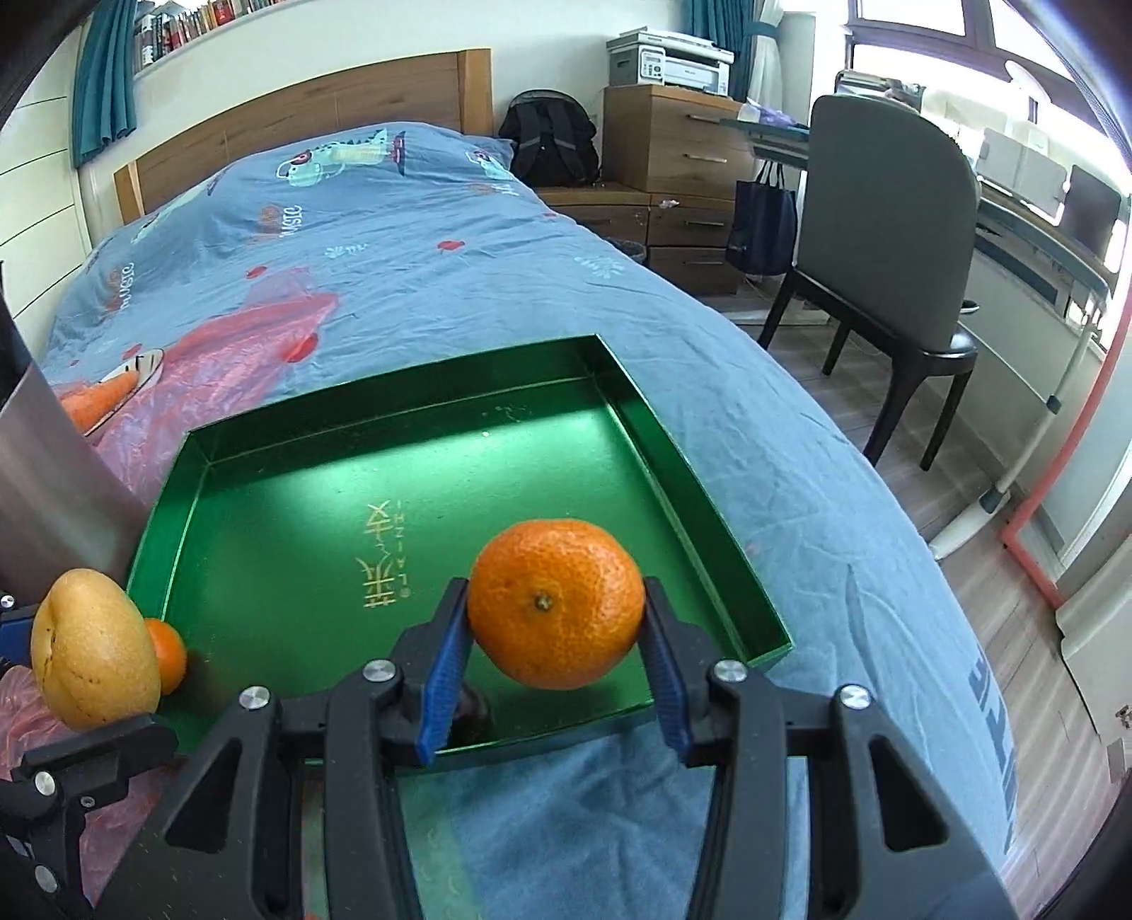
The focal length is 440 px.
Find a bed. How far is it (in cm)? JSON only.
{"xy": [439, 213], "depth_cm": 71.9}
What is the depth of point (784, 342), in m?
1.356
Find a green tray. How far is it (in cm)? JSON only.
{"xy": [673, 458], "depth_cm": 20.0}
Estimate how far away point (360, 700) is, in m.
0.067
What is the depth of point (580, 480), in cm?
22.7
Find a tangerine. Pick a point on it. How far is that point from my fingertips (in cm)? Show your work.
Where the fingertips would meet: pixel (556, 594), depth ≈ 12.9 cm
Tangerine: pixel (557, 604), depth ≈ 9.2 cm
Ahead = object depth − fingertip depth = 9.2 − 12.9 = -3.7 cm
Right of the fingertips ≈ 0.0 cm
Down from the fingertips ≈ -0.8 cm
Straight-line distance = √(ahead² + right² + down²) = √((-3.7)² + 0.0² + (-0.8)²) = 3.8 cm
